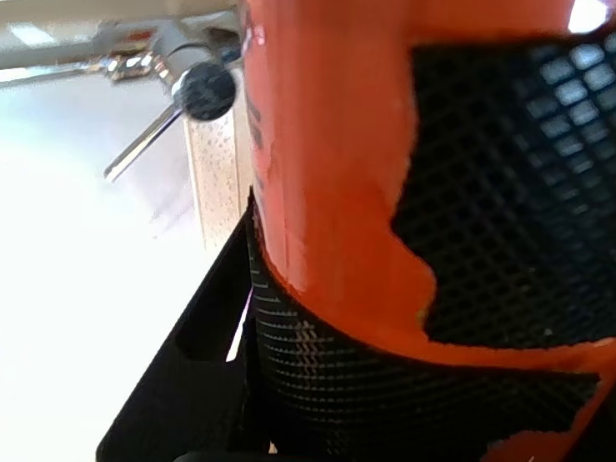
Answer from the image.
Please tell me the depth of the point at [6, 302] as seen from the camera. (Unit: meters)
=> 0.58 meters
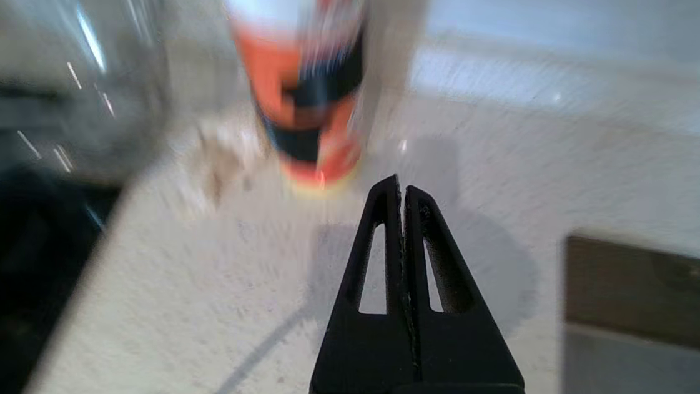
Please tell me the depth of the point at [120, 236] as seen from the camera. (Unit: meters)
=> 0.25 meters
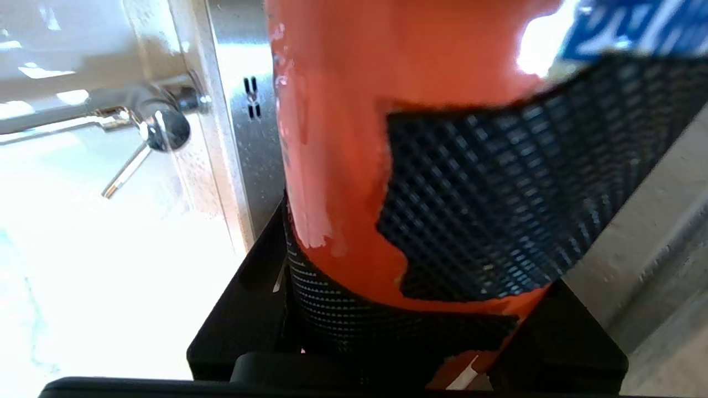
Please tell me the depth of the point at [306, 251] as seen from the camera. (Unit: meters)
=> 0.07 meters
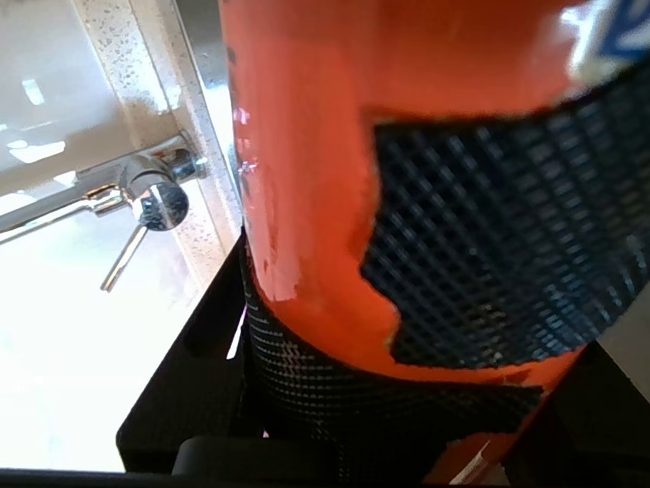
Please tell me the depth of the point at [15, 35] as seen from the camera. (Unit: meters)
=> 0.39 meters
